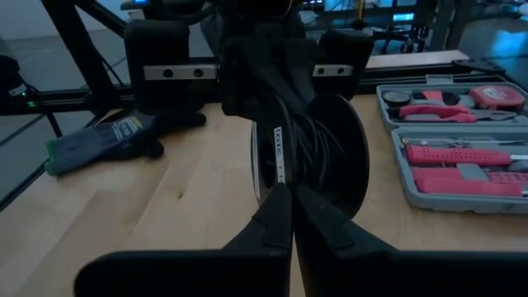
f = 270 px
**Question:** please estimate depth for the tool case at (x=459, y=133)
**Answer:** 336 millimetres

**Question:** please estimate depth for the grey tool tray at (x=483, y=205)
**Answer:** 255 millimetres

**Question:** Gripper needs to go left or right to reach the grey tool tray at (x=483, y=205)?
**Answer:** Right

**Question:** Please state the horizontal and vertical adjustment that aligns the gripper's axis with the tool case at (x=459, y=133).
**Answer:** Right: 232 millimetres, down: 43 millimetres

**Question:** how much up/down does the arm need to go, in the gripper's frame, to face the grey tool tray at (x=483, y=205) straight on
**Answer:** Down: 84 millimetres

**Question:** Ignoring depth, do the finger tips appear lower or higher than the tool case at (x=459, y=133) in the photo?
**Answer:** Lower

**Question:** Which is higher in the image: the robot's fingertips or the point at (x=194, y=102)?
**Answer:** The point at (x=194, y=102)

